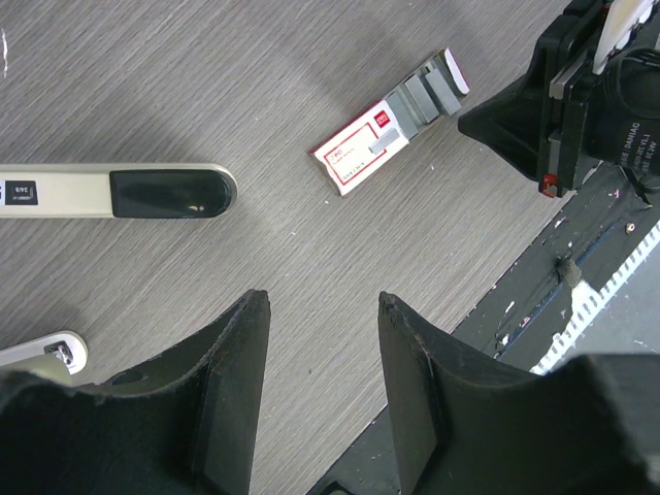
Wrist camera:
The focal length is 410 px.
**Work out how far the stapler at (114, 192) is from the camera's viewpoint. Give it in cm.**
About 22 centimeters from the camera.

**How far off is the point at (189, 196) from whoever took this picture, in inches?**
9 inches or so.

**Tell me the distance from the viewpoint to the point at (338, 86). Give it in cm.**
Roughly 29 centimeters.

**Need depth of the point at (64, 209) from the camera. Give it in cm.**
22 centimeters, roughly.

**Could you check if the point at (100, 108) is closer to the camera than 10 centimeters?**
No.

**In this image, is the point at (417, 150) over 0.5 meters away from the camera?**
No.

